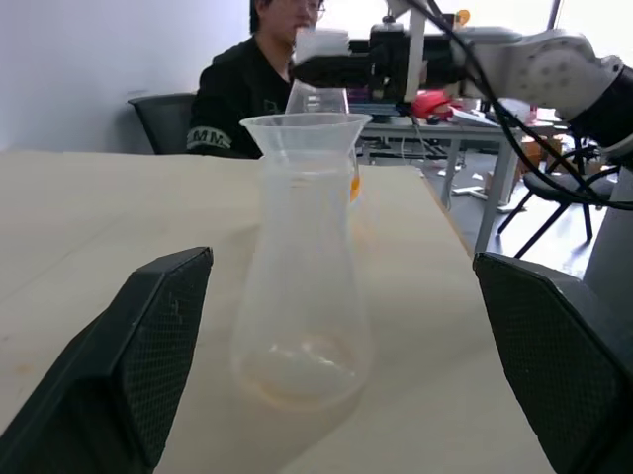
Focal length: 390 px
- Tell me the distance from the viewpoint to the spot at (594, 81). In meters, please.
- It's 0.29 meters away.
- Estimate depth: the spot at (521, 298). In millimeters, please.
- It's 80 millimeters away.
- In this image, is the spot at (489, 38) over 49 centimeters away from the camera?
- no
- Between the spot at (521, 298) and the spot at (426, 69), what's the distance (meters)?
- Roughly 0.27 meters.
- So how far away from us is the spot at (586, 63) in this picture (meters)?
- The depth is 0.29 meters.
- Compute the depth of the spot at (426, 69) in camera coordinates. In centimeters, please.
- About 30 centimeters.
